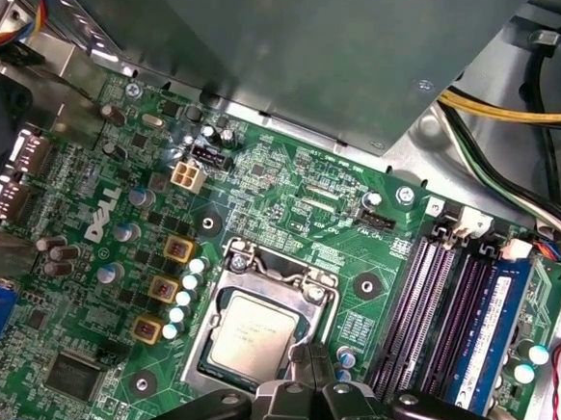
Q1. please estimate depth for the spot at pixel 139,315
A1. about 6.5 inches

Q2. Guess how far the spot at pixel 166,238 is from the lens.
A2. about 6.7 inches

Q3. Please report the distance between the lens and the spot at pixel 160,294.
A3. about 6.4 inches

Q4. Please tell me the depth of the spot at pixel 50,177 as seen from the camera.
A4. about 6.9 inches

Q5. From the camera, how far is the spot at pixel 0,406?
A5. about 6.5 inches

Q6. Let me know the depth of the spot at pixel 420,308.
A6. about 6.2 inches

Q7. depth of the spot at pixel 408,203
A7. about 6.6 inches

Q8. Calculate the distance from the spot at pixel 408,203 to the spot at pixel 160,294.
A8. about 4.5 inches

